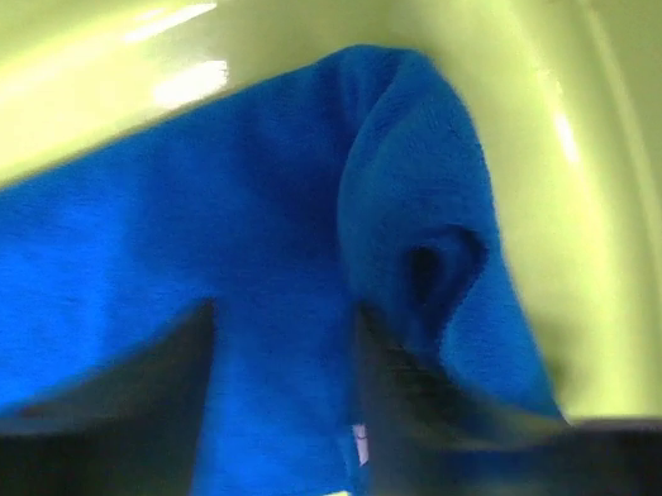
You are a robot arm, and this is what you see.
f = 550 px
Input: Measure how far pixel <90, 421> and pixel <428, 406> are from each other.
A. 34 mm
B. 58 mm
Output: B. 58 mm
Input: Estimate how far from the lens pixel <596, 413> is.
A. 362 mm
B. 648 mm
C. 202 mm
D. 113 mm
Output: C. 202 mm
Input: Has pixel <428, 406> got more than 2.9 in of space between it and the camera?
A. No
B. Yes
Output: B. Yes
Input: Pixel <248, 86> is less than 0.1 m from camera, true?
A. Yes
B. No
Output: B. No
